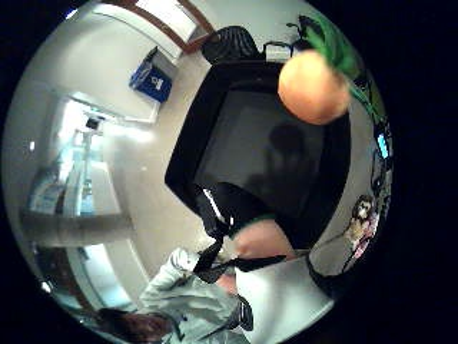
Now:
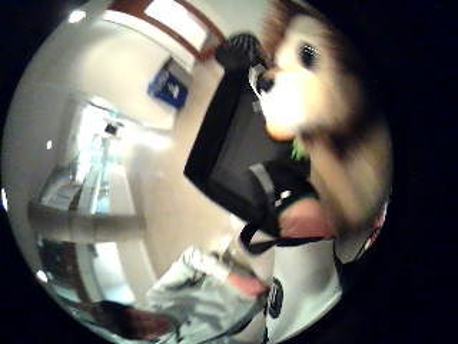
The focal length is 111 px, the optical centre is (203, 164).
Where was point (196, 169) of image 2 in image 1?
[179, 172]
